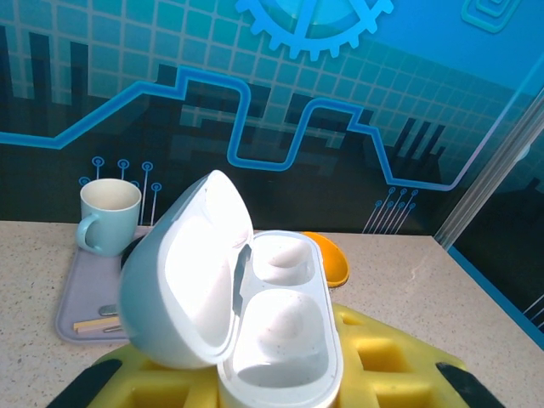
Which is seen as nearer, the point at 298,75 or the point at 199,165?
the point at 298,75

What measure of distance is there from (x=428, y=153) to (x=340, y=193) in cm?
22.1

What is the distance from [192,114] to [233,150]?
9.7cm

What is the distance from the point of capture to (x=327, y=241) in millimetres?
605

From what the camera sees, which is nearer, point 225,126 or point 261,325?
point 261,325

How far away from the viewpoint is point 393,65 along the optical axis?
1.907 ft

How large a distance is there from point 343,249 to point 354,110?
0.990ft

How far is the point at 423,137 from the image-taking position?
0.705 m

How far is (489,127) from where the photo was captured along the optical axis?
747 millimetres

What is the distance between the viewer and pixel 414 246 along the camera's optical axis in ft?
2.765

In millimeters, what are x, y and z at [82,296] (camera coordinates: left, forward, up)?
(262, 453, -128)

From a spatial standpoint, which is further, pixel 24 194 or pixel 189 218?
pixel 24 194

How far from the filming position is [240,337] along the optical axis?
0.208 ft

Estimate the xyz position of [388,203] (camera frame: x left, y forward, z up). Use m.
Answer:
(-0.282, 0.797, 0.000)

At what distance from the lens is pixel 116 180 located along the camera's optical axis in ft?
1.707

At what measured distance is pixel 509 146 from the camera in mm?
777

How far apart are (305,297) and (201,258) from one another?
0.080 feet
